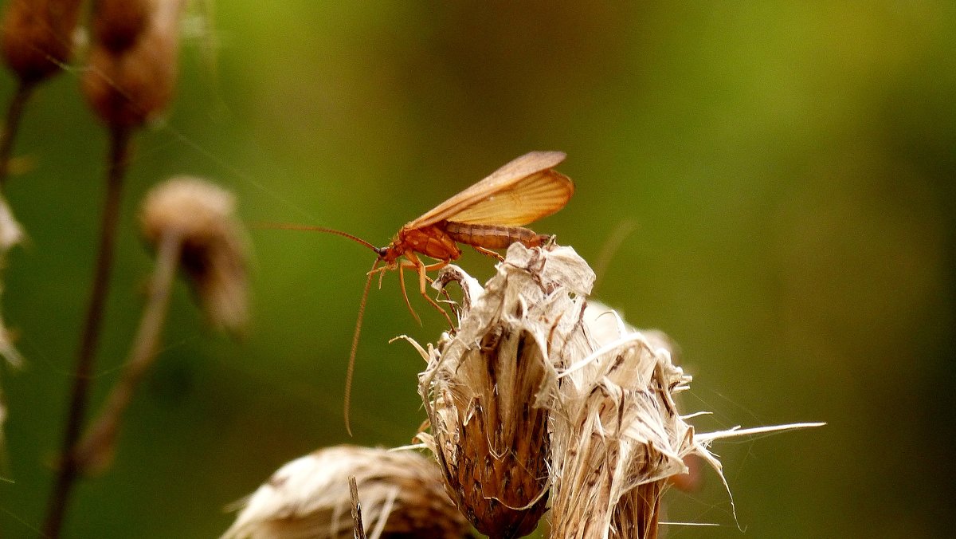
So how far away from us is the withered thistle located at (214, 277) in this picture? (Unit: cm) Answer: Roughly 13.5 cm.
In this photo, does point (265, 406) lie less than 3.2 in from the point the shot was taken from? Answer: Nope.
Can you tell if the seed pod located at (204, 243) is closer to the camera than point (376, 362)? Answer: Yep.
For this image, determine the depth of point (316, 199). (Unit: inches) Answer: Roughly 6.7 in.
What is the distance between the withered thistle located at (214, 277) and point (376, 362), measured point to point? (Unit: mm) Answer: Roughly 31 mm.
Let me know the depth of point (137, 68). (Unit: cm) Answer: Roughly 9.7 cm.
